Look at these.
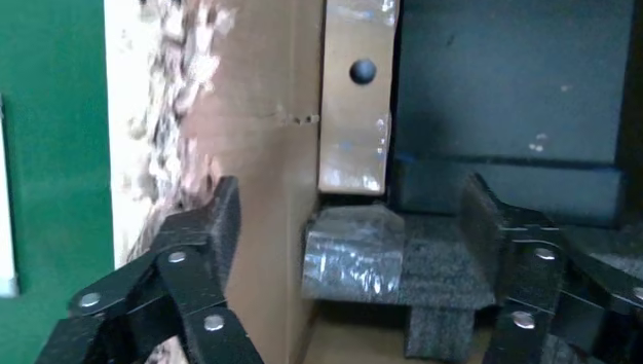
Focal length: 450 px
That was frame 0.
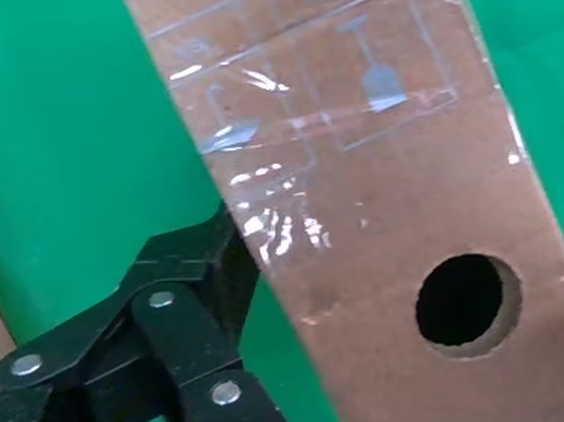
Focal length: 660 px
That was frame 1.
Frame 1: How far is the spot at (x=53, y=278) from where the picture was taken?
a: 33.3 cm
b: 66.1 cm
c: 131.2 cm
a: 33.3 cm

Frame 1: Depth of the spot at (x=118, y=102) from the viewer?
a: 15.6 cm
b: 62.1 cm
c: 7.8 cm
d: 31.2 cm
d: 31.2 cm

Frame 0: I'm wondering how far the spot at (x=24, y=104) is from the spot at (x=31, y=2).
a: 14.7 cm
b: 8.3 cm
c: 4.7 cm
b: 8.3 cm

